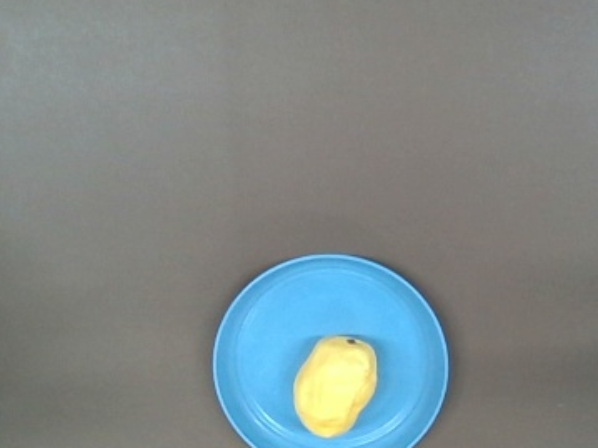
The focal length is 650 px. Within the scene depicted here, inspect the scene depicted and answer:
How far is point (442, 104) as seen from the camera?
0.516 metres

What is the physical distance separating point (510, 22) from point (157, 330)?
38.7cm

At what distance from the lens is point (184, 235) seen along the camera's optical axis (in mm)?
553

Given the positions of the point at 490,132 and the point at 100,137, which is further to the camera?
the point at 100,137

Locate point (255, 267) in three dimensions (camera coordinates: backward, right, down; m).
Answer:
(-0.550, -0.036, 0.037)

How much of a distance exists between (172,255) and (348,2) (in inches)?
9.87

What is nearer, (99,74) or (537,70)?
(537,70)

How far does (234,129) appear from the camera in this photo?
537mm

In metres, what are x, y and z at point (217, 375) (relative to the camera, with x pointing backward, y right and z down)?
(-0.554, -0.070, 0.131)

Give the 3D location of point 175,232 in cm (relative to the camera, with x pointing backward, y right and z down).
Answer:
(-55.4, -10.3, 0.8)

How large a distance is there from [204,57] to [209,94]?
2.8 centimetres

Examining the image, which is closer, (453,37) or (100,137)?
(453,37)

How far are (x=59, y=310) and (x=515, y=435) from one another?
41.6 centimetres

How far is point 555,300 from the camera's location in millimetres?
526

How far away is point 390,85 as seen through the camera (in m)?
0.519

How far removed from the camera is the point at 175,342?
567 millimetres

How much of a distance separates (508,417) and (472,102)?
0.894 feet

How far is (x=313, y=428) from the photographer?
1.746 ft

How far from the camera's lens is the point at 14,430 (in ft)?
1.949

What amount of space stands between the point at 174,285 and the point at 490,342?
0.276 meters

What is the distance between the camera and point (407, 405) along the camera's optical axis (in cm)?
54.4
